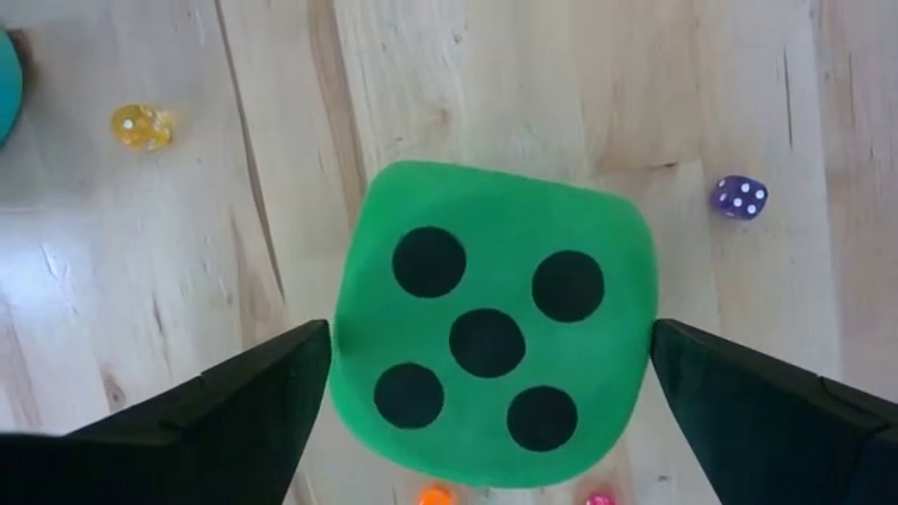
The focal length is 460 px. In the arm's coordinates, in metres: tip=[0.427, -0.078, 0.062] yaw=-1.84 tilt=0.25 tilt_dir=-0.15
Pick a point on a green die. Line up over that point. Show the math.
Green die: pixel (491, 330)
Spot straight below the gripper: (494, 335)
Gap right in the image ≈ 0.000 m
Gap up in the image ≈ 0.001 m
Image right, in the arm's axes = (cos(yaw), sin(yaw)) = (cos(-1.84), sin(-1.84)) = (-0.266, -0.964)
Image up, in the arm's axes = (-sin(yaw), cos(yaw)) = (0.964, -0.266)
Move = gap right × image right + gap up × image up = 0.000 × (-0.266, -0.964) + 0.001 × (0.964, -0.266) = (0.001, 0.000) m
New position = tip + move = (0.427, -0.078) + (0.001, 0.000) = (0.428, -0.078) m
Length of the move = √(0.001² + 0.000²) = 0.001 m
Lined up before the move (within 0.02 m)? 0.001 < 0.02, so yes
